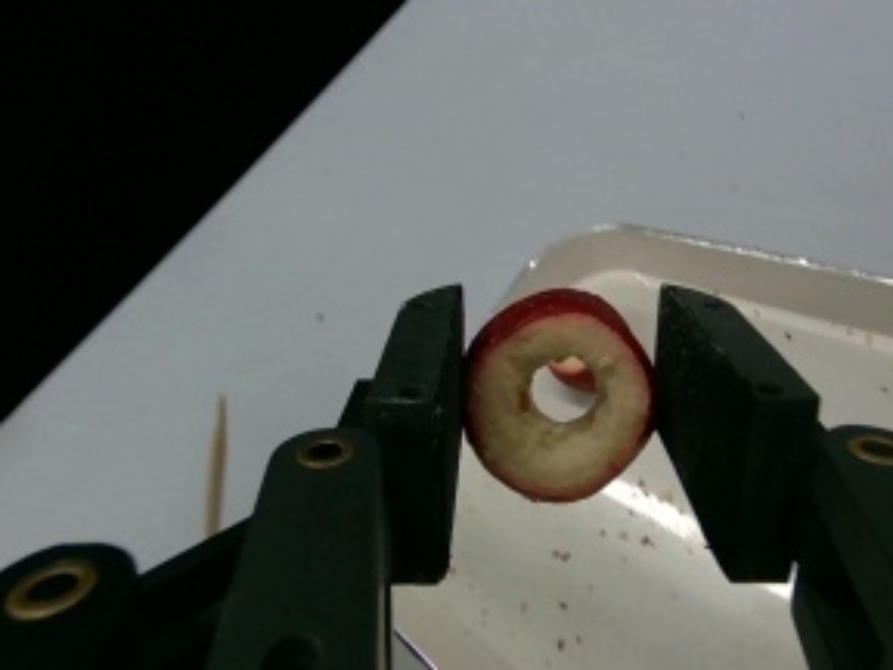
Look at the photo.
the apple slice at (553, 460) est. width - 2 centimeters.
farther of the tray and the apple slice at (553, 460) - The tray.
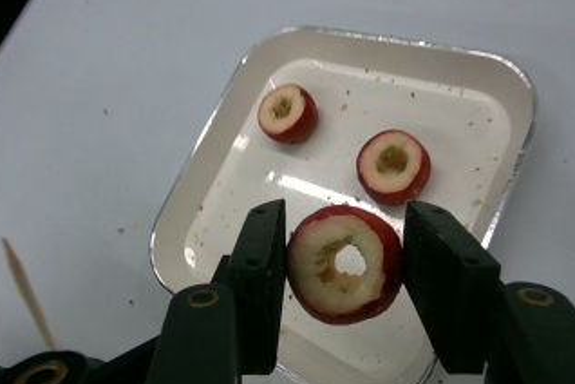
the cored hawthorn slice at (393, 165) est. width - 3 centimeters.
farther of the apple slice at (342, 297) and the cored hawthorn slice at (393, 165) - The cored hawthorn slice.
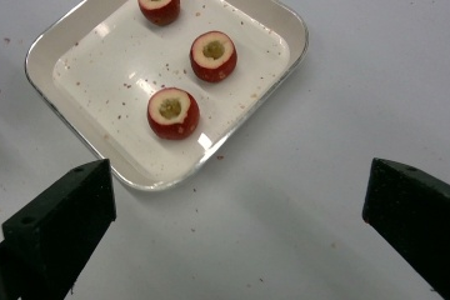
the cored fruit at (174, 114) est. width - 3 centimeters.
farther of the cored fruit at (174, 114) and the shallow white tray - The shallow white tray.
